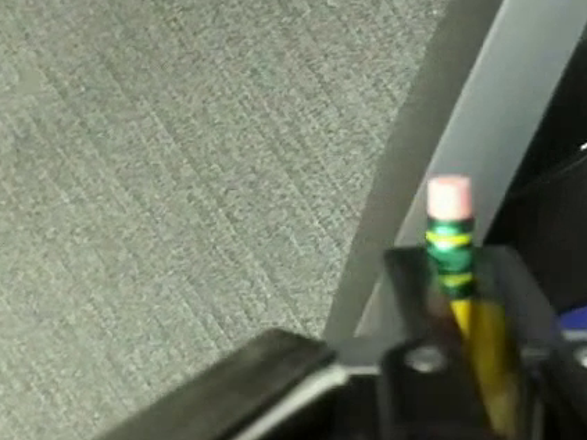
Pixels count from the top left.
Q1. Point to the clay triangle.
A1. This image doesn't seem to have a clay triangle in it.

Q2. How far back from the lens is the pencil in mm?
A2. 162 mm.

